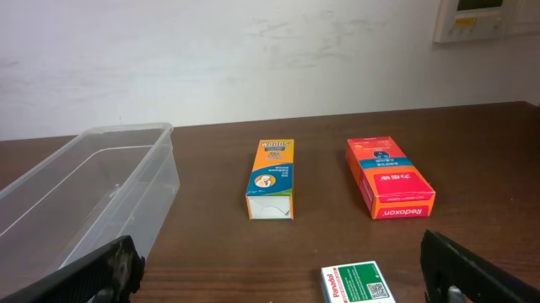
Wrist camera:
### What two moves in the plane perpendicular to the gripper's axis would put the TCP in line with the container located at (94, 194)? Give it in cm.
Go 25.5 cm to the left and 15.3 cm down.

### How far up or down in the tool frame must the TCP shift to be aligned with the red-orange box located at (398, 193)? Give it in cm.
It's 10.3 cm down in the gripper's frame.

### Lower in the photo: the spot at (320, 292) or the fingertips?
The spot at (320, 292) is lower in the photo.

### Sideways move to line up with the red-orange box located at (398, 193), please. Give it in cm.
It comes to 14.9 cm to the right.

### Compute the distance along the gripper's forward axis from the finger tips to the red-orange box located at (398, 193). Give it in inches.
Approx. 7.6 in.

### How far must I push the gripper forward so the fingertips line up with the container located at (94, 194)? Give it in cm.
It's 26.2 cm.

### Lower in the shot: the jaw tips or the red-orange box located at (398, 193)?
The jaw tips are lower in the shot.

